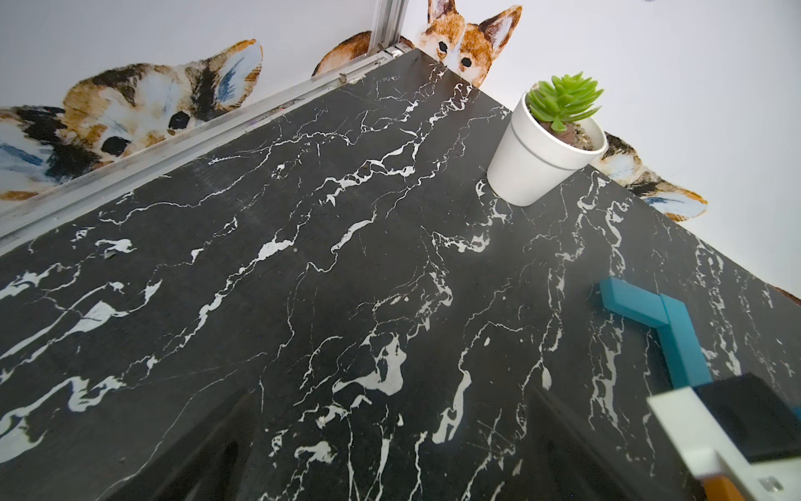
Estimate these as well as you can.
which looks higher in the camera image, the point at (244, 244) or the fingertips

the point at (244, 244)

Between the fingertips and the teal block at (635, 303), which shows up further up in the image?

the teal block at (635, 303)

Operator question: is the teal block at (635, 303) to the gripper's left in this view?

nope

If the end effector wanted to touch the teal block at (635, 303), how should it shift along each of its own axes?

right by 0.238 m, down by 0.085 m, forward by 0.158 m

